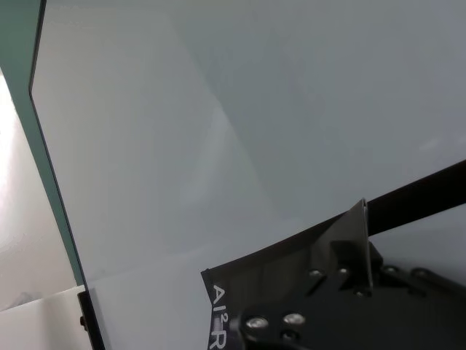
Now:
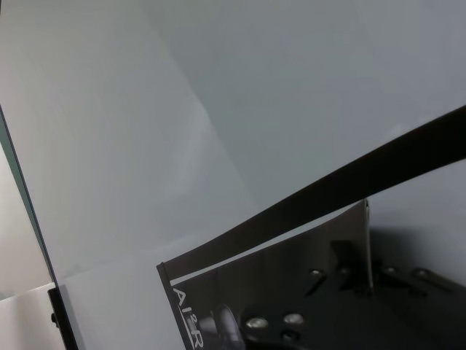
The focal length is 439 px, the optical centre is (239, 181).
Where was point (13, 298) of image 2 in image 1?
[40, 300]
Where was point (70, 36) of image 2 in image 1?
[118, 47]
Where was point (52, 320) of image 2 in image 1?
[81, 323]
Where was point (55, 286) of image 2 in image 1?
[85, 289]
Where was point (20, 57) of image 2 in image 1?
[61, 66]
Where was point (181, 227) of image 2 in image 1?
[227, 234]
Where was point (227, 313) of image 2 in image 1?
hidden
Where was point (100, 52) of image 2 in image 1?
[149, 62]
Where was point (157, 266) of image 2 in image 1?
[202, 272]
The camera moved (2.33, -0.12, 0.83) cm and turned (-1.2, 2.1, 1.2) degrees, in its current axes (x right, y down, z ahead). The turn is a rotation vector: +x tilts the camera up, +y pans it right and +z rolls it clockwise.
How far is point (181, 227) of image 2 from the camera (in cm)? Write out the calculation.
Same point in image 1: (227, 234)
Lens distortion: small
Corrected for the turn = (227, 234) rotated by (1.2, -2.1, -1.2) degrees = (212, 225)
Parallax in x = 212 - 181 = 31 px
Pixels from centre = 212 - 239 = -27 px
Depth = (focal length * move right - pixels from centre * move ahead) / parallax = (439 * 2.33 - (-27) * 0.83) / 31 = (1022.87 - (-22.41)) / 31 = 1045.28 / 31 = 33.7 cm
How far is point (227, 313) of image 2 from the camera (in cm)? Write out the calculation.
Same point in image 1: hidden, so can't triangulate
Depth ≈ 31.1 cm
